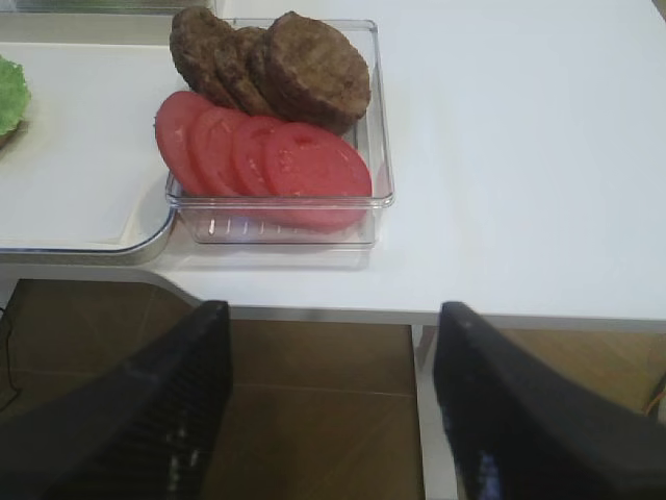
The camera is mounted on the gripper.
Prompt: Swiping on a touchscreen showing this image from the lettuce straight over to the red slice near [183, 106], would the swipe go left or right?
Response: right

Prompt: A point one quarter of the way from the tomato slice near [211, 132] toward the lettuce lies on which side of the tomato slice near [211, 132], right or left?
Response: left

Prompt: If I add a logo on one half, which half keeps it off the tomato slice near [211, 132], right or left?
Response: right

